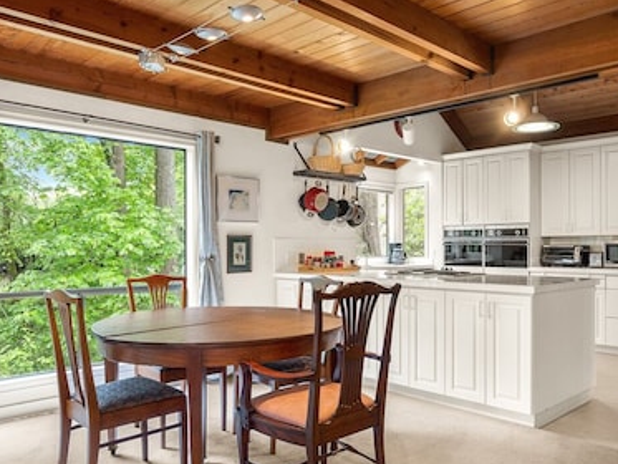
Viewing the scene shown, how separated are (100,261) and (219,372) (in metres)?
2.84

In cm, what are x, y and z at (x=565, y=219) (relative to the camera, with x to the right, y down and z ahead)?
(301, -14, 599)

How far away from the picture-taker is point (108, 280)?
5.87m

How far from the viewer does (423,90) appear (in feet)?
13.0

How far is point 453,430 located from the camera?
3.27m

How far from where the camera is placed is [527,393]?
3.29 m

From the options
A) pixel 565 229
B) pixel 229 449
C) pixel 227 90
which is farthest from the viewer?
pixel 565 229

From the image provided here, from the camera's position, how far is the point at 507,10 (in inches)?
116

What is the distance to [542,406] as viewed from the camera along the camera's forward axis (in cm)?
334

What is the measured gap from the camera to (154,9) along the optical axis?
307cm

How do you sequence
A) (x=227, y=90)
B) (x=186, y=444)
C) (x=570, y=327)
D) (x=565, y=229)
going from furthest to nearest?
(x=565, y=229) > (x=227, y=90) > (x=570, y=327) > (x=186, y=444)

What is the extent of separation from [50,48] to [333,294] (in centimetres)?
289

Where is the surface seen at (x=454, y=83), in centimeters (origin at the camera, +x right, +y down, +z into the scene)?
(105, -107, 374)

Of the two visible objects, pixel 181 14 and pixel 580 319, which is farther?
pixel 580 319

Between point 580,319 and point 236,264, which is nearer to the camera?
point 580,319

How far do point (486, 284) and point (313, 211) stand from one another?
2316 mm

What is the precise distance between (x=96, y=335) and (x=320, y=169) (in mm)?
3362

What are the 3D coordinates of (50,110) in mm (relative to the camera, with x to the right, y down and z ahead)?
(-1859, -877, 3878)

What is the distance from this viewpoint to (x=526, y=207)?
605 centimetres

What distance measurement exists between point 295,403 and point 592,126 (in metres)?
5.58

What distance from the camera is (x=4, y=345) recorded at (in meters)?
5.44

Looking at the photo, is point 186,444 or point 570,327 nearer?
point 186,444

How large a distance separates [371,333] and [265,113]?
237cm
